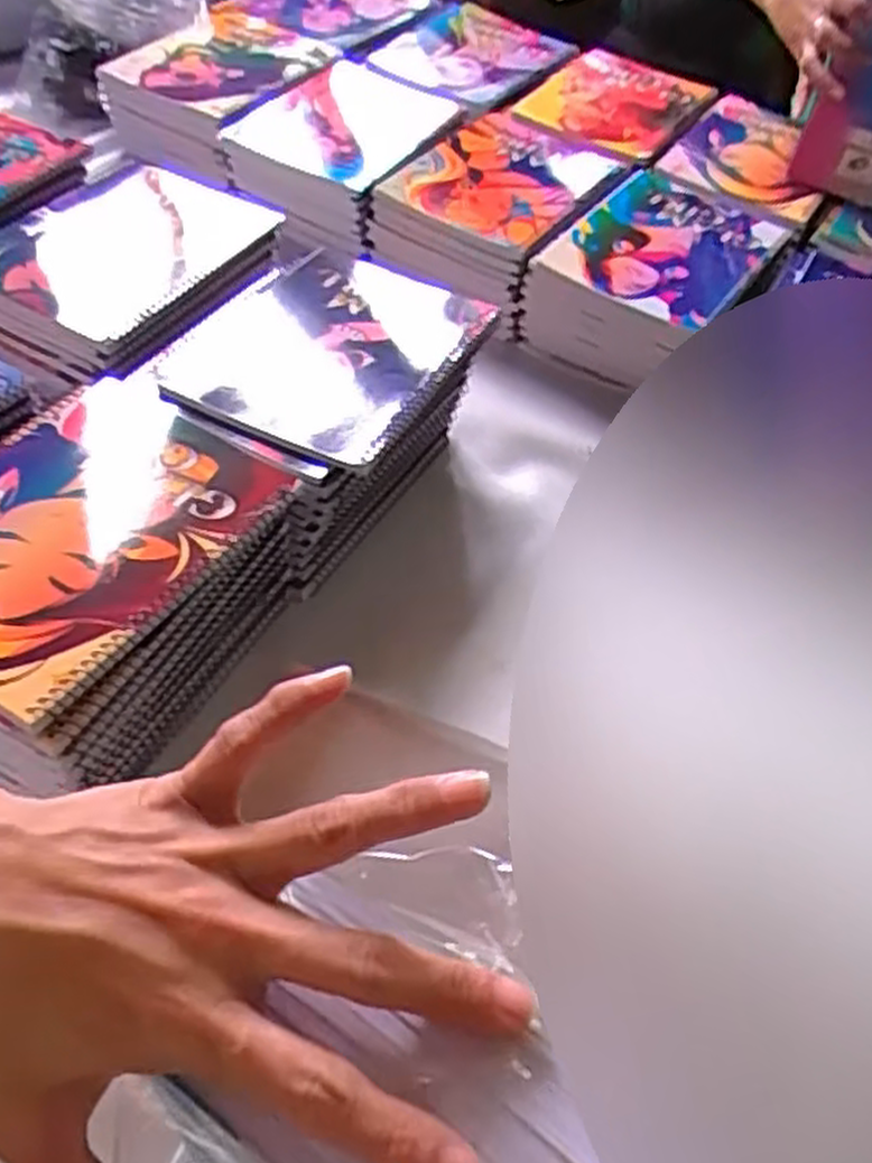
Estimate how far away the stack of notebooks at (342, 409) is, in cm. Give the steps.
Endpoints: (498, 314), (287, 547)
True size ≈ 22.1 cm
Size in the image = sqrt((498 - 287)^2 + (547 - 314)^2) = 314 px
Focal length ≈ 900 px
Distance from the camera = focal length * true size / size in the image = 900 * 22.1 / 314 = 63.3 cm
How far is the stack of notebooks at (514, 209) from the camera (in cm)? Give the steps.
Endpoints: (371, 239), (629, 165)
True size ≈ 24.9 cm
Size in the image = sqrt((629 - 371)^2 + (239 - 165)^2) = 268 px
Distance from the camera = focal length * true size / size in the image = 900 * 24.9 / 268 = 83.6 cm
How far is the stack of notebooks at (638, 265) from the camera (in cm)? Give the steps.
Endpoints: (547, 355), (726, 201)
True size ≈ 20.7 cm
Size in the image = sqrt((726 - 547)^2 + (355 - 201)^2) = 236 px
Distance from the camera = focal length * true size / size in the image = 900 * 20.7 / 236 = 78.9 cm
